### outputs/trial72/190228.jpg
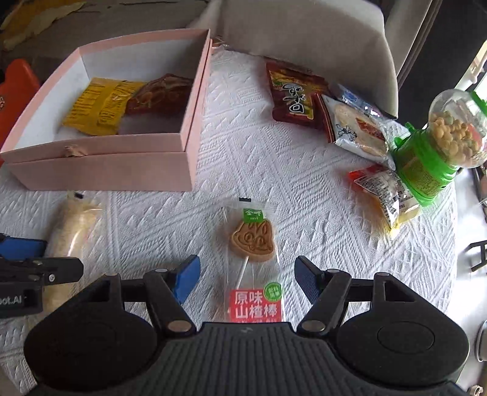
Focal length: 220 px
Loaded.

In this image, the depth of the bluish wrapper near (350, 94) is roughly 251 mm.
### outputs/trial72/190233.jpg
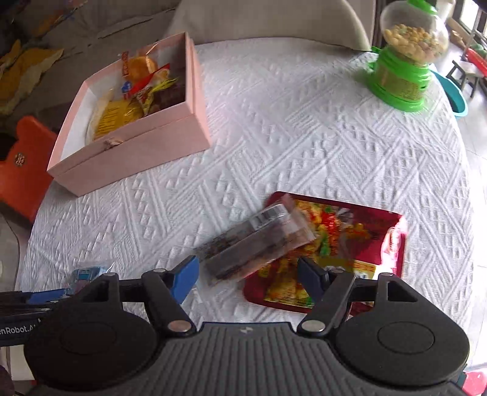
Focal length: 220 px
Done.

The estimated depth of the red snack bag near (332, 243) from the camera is 175 mm.
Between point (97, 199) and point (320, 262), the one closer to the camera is point (320, 262).
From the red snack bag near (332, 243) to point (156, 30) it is 865 mm.
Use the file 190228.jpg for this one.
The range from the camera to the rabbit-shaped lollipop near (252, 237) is 172 mm.
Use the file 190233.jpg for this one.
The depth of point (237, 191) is 218 mm.
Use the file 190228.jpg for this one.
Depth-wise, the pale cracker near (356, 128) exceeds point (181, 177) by 41 mm.
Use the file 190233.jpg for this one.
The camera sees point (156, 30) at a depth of 585 mm.
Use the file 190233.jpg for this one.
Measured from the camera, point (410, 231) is 172 mm away.
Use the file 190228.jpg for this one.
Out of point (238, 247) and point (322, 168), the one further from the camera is point (322, 168).
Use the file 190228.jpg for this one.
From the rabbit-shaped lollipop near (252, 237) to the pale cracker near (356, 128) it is 169 mm.
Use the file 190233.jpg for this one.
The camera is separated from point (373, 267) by 160 mm.
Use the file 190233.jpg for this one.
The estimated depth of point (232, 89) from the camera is 277 mm.
